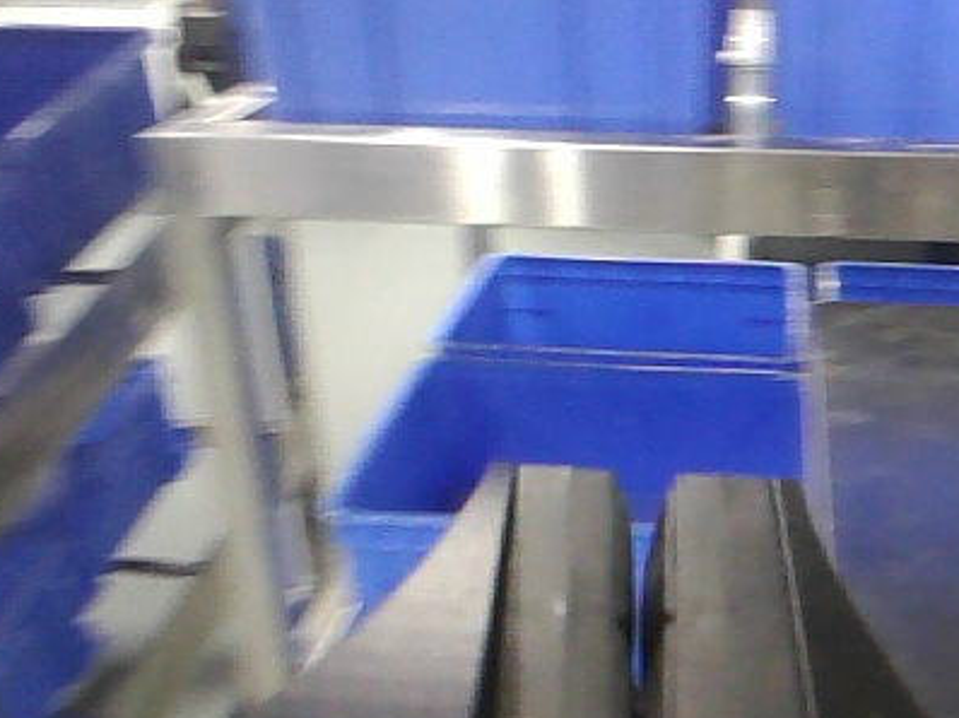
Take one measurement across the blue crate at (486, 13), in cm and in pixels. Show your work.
True size ≈ 33.3 cm
Edge pixels: (244, 12), (725, 14)
Apparent size = √((725 - 244)² + (14 - 12)²) = 481 px
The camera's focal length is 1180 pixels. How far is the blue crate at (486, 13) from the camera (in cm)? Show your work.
Depth = focal length · true size / apparent size = 1180 · 33.3 / 481 = 81.7 cm
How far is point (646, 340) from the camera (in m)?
1.434
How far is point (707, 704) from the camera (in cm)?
8.3
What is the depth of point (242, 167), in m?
0.807
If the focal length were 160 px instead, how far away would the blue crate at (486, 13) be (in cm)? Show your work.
Depth = focal length · true size / apparent size = 160 · 33.3 / 481 = 11.1 cm
